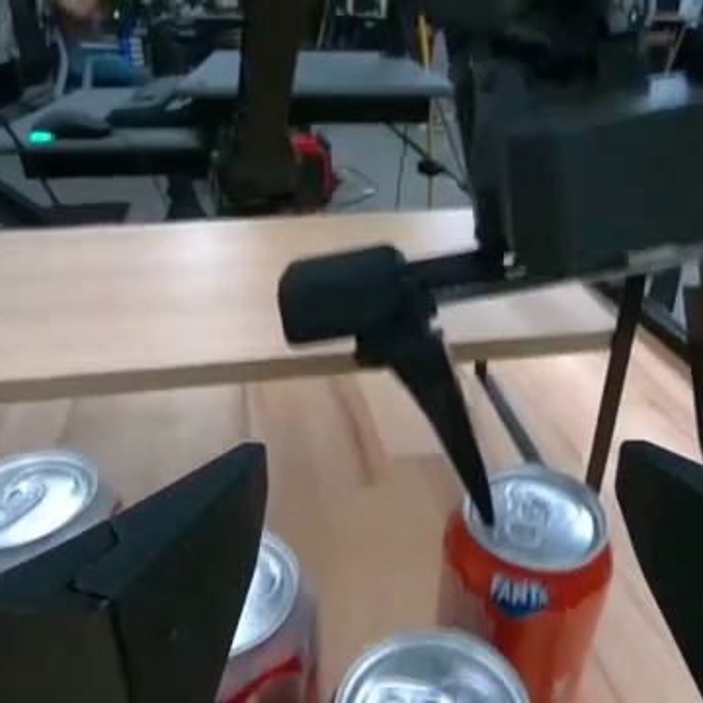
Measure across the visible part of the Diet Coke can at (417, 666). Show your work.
Actual size ≈ 4.7 cm
Opposite edges: (352, 666), (510, 666)
Size in the image = 510 - 352 = 158 px
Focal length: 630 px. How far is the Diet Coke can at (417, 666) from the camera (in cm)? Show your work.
Distance = focal length * actual size / size in the image = 630 * 4.7 / 158 = 18.7 cm
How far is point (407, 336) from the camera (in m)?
0.207
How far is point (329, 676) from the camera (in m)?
0.306
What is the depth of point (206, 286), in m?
0.351
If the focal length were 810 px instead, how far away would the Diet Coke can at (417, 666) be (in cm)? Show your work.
Distance = focal length * actual size / size in the image = 810 * 4.7 / 158 = 24.1 cm
